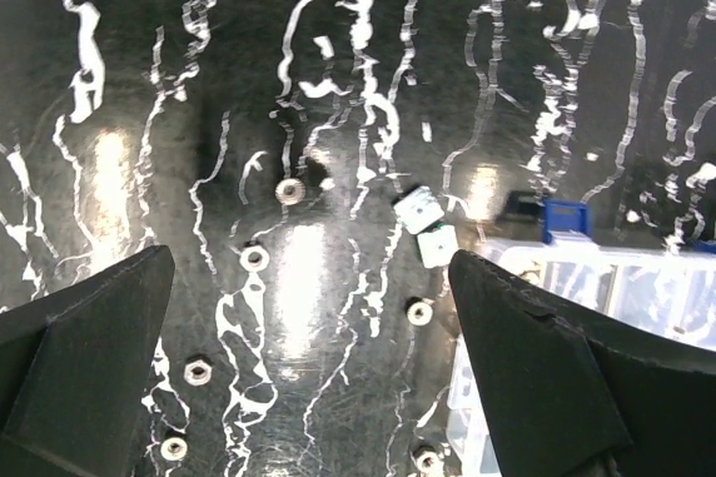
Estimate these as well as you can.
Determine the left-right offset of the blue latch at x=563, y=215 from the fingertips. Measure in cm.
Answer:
right 13.4
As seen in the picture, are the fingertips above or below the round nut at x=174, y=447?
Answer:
above
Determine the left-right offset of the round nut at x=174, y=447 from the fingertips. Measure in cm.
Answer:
left 7.5
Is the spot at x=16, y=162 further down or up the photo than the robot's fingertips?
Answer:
up
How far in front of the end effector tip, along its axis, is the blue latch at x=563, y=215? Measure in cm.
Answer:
8.1
